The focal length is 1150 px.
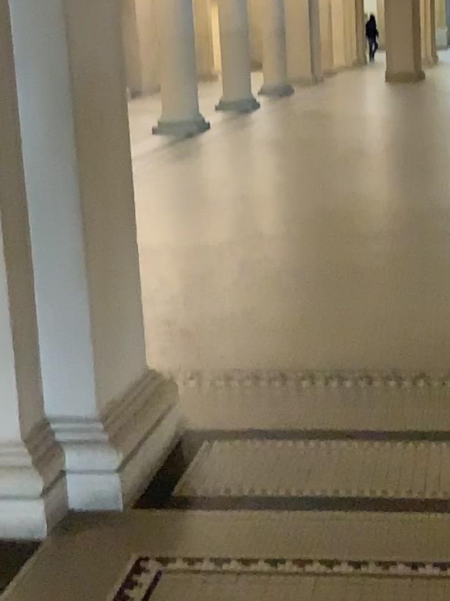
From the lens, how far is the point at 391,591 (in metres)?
3.13

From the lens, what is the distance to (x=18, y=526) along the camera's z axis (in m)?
3.60

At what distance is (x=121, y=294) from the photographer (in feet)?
12.8

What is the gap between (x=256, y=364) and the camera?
4927mm

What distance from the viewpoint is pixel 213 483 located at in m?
3.93

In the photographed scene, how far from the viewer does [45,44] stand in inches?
145

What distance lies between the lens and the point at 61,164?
3.79m

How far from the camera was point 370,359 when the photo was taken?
4.88 metres

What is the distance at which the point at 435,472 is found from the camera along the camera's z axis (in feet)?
12.7
